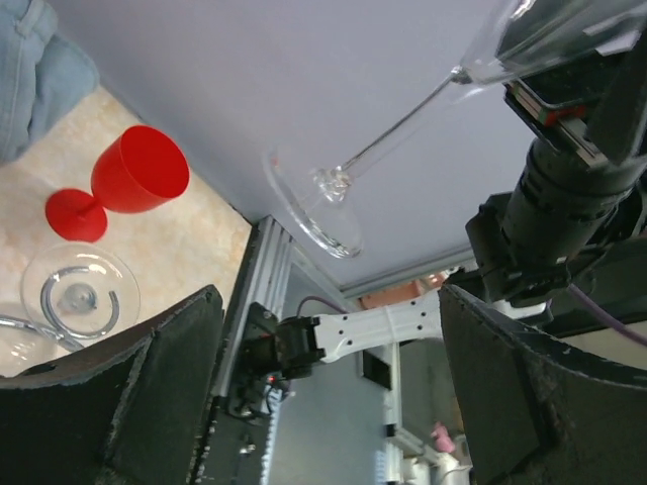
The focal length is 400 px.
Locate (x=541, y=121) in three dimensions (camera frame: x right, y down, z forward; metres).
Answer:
(0.102, -0.058, 0.188)

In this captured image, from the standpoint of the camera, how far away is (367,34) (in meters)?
0.569

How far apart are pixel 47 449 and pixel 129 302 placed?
0.217 meters

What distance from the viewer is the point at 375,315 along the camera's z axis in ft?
1.908

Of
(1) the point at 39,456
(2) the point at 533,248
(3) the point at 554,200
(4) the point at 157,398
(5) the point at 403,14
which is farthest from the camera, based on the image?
(5) the point at 403,14

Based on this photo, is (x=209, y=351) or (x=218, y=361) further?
(x=218, y=361)

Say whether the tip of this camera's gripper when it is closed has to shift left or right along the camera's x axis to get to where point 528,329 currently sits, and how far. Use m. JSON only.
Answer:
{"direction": "right", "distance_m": 0.049}

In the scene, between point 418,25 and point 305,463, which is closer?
point 418,25

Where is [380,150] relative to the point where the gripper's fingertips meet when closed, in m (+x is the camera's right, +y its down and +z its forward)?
(0.022, -0.060, 0.022)

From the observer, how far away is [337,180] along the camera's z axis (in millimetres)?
175

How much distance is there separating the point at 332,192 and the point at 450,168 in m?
0.604

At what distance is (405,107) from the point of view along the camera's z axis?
64.5 cm

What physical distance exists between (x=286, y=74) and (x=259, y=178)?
8.78 inches

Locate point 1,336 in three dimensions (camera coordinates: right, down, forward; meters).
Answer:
(-0.314, 0.090, 0.375)

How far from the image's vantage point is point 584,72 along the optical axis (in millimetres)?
186

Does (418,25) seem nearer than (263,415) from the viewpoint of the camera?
Yes

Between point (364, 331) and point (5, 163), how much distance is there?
19.28 inches

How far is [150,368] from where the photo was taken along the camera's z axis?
3.52 inches

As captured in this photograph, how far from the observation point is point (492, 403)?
3.88 inches

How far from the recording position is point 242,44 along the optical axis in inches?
23.50

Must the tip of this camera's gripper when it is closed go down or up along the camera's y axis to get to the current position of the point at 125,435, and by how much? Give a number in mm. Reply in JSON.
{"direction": "down", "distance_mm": 20}

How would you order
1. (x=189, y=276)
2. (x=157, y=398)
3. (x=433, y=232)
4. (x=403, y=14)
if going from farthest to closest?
(x=433, y=232) > (x=189, y=276) > (x=403, y=14) > (x=157, y=398)

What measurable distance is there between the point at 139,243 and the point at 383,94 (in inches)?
17.19

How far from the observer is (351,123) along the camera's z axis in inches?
26.62

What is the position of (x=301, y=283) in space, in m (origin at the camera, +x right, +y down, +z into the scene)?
(-0.059, 0.088, 0.870)

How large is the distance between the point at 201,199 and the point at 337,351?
0.354 m

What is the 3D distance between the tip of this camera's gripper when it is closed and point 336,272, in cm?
82.5
